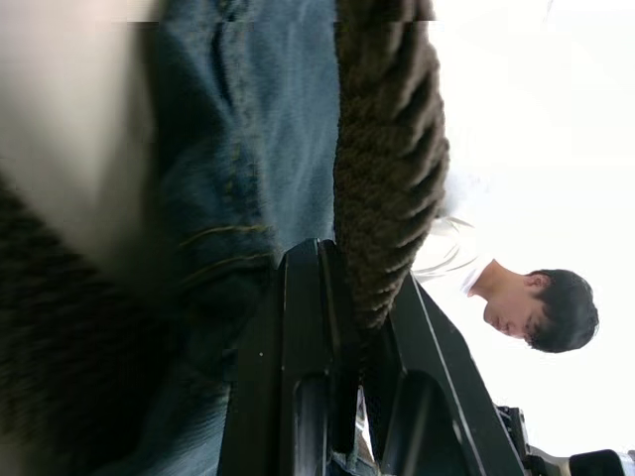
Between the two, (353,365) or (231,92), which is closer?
(353,365)

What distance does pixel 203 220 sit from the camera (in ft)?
0.294

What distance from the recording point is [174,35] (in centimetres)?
8.6

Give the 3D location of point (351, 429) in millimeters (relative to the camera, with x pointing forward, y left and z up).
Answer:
(65, -6, -33)

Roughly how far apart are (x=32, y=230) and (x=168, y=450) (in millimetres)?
54

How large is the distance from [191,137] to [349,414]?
67mm

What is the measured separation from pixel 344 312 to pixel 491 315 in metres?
0.993

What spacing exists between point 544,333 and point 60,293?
0.992 metres

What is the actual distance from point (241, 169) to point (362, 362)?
54 millimetres

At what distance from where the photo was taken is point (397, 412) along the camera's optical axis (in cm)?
6.0

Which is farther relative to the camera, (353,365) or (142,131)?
(142,131)

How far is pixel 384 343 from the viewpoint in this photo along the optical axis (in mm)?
61

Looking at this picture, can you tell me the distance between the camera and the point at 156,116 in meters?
0.086

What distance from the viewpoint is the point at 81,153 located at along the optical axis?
7.5cm

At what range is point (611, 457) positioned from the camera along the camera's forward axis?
0.254m

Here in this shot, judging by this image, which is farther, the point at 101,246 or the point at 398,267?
the point at 101,246

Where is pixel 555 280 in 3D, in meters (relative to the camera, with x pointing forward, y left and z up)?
(0.878, -0.540, -0.100)

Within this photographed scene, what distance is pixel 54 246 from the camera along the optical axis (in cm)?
7.4

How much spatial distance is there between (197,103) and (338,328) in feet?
0.198

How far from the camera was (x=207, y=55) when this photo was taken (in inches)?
3.56

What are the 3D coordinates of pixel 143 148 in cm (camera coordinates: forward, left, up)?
(8.5, 3.8, 1.9)
